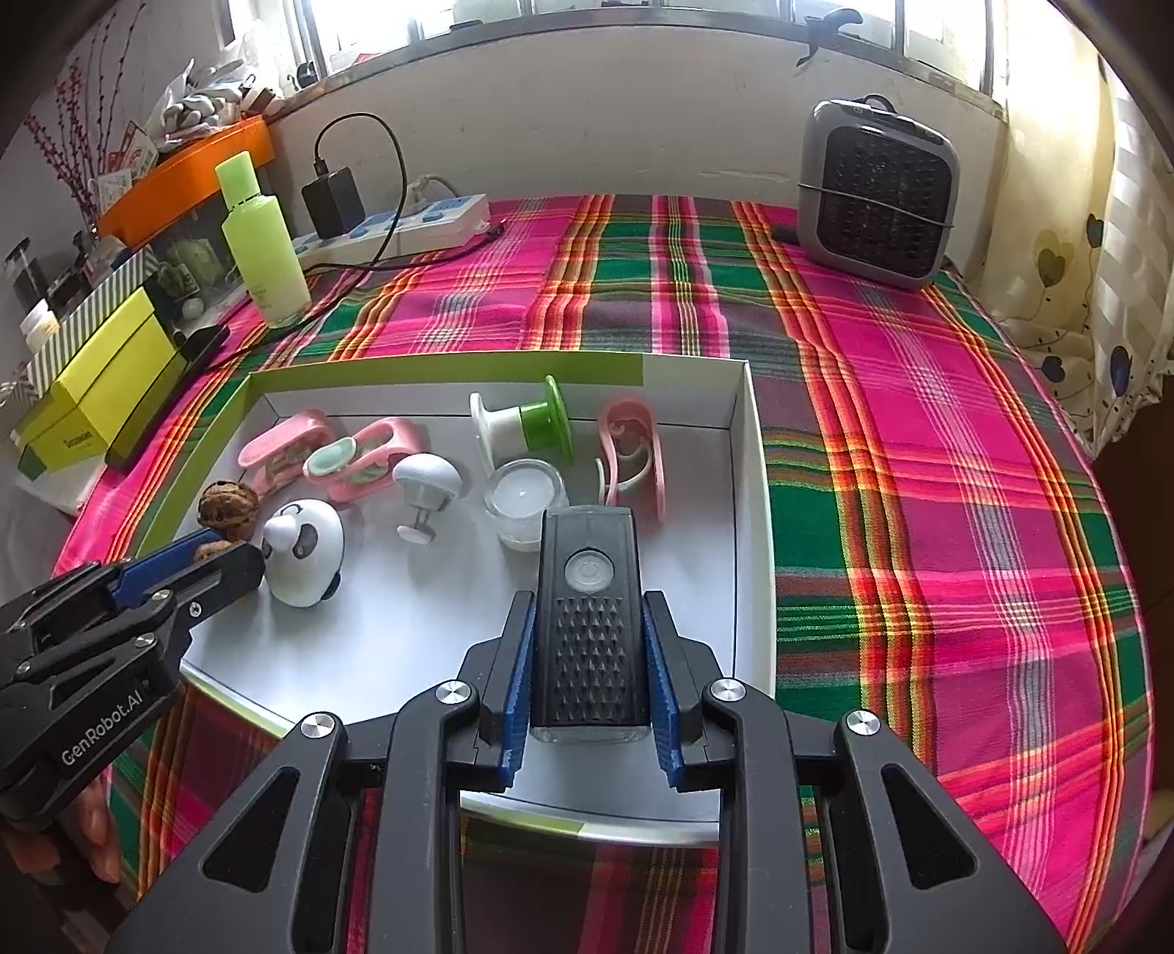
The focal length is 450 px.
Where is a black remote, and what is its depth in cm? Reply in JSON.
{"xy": [588, 634], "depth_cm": 10.5}
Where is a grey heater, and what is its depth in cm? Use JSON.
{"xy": [878, 183], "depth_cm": 19.8}
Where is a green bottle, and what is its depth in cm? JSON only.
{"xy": [254, 227], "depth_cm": 22.5}
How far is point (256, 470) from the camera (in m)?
0.162
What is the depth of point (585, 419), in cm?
18.2
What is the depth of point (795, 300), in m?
0.240
